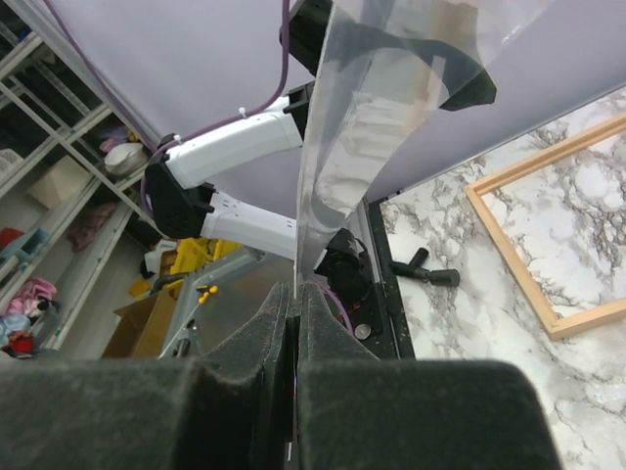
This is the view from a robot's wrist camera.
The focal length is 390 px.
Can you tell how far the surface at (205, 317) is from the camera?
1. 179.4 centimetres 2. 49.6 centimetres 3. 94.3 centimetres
3
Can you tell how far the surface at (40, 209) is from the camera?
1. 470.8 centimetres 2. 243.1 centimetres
2
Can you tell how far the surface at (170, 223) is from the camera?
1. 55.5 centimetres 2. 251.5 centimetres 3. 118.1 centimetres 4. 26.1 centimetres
1
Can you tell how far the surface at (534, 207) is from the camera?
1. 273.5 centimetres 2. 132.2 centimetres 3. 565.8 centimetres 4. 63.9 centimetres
4
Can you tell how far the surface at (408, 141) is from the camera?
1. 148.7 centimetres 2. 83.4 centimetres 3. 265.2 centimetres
2
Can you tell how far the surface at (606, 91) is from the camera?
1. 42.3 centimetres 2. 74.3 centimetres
2
